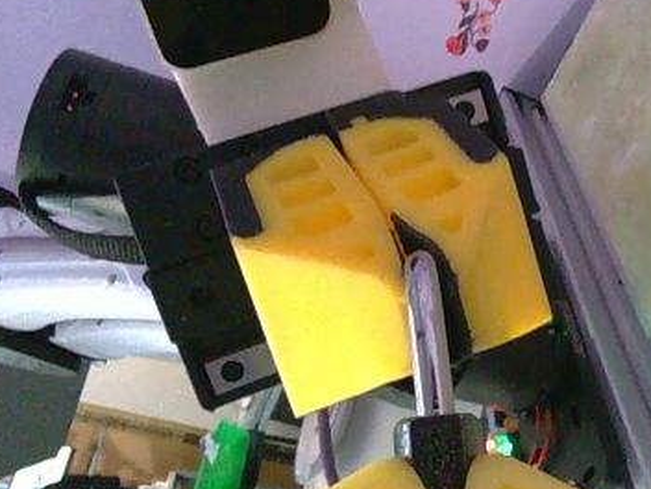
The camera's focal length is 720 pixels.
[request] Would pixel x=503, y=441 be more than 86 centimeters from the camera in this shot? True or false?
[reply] false
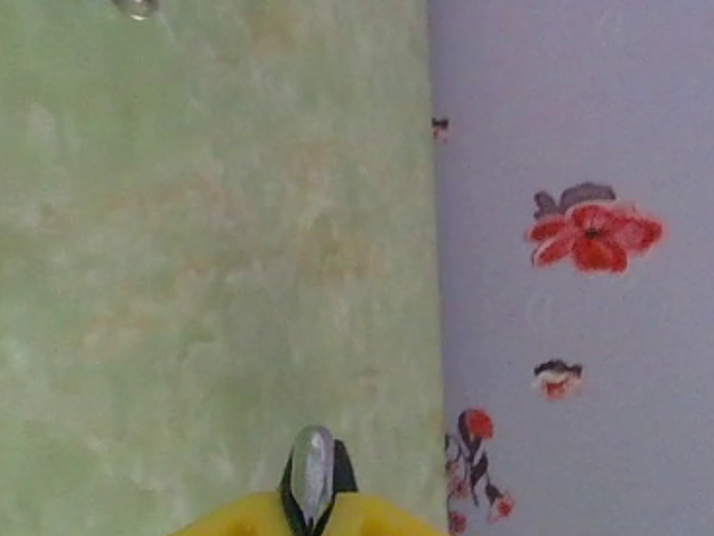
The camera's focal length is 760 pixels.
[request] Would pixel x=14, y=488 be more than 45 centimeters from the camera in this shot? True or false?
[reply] false
